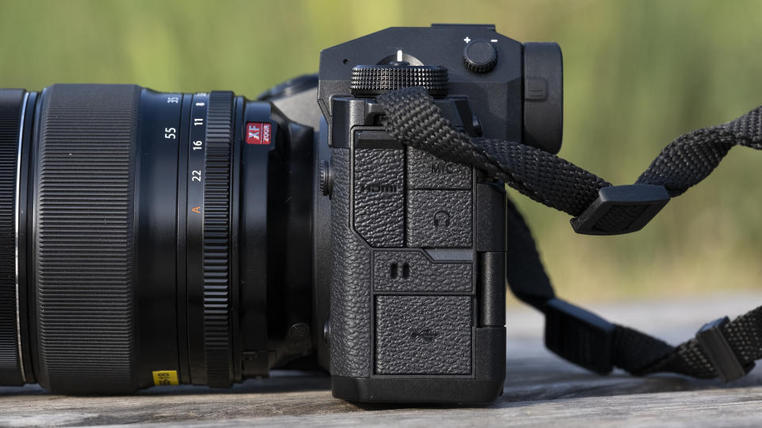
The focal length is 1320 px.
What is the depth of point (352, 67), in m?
0.342
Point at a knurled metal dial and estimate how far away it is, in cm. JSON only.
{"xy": [397, 78], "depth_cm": 33.2}
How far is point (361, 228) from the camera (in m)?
0.330
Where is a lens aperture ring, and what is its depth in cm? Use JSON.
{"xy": [217, 239], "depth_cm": 34.5}
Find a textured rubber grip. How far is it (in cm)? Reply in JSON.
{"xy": [86, 239], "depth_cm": 34.3}
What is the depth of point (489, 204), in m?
0.331
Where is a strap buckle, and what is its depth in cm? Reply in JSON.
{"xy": [625, 207], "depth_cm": 32.8}
